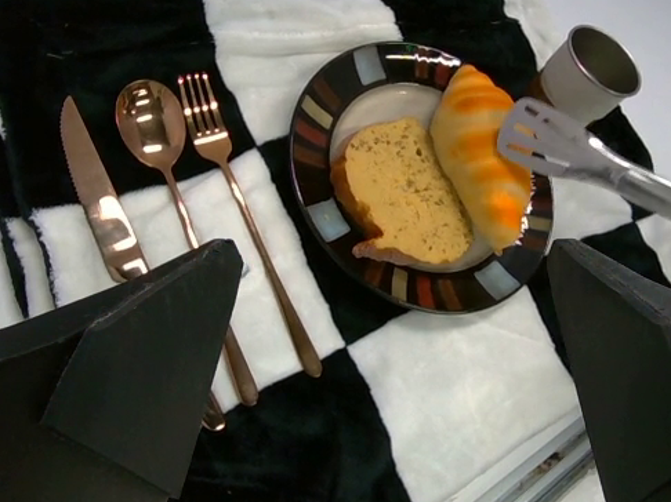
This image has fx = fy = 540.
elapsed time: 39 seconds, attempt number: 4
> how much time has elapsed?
39 seconds have elapsed.
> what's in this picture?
a plate with a croissant and a bread slice is on a black and white checked cloth, with a copper-colored knife, spoon and fork to the left and a metal cup and a slotted metal utensil to the right.
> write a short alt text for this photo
a croissant and a slice of bread sit on a patterned plate beside copper-colored cutlery.
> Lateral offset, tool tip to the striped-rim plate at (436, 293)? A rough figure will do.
2 cm right.
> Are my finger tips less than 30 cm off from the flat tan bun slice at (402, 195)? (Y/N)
Y.
